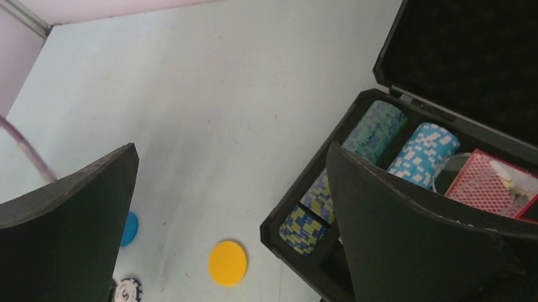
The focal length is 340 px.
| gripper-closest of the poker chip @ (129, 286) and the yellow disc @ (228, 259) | yellow disc |
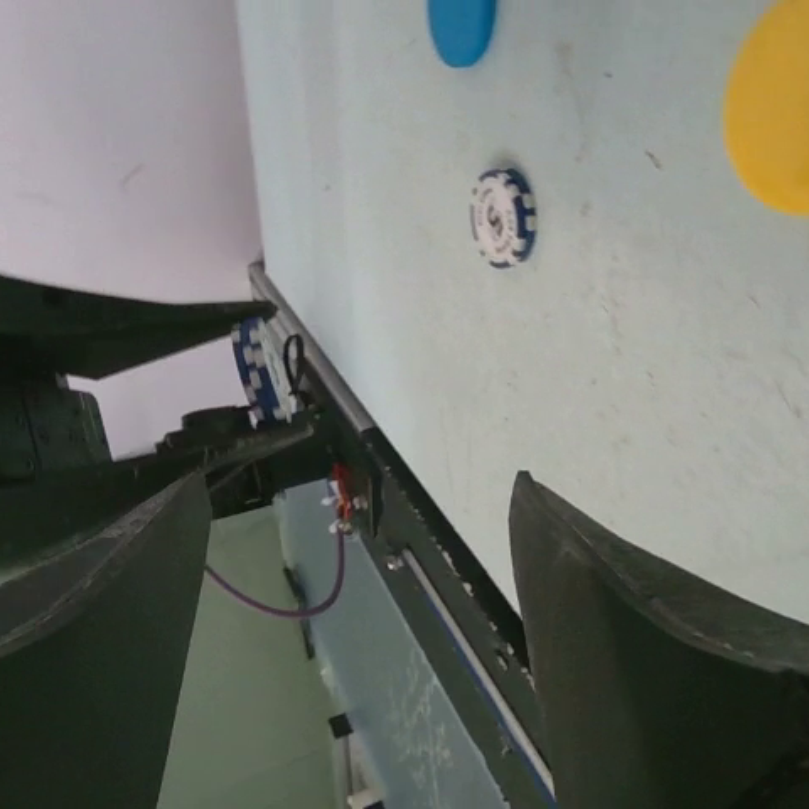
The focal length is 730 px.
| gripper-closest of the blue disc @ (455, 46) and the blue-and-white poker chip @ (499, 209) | blue-and-white poker chip |
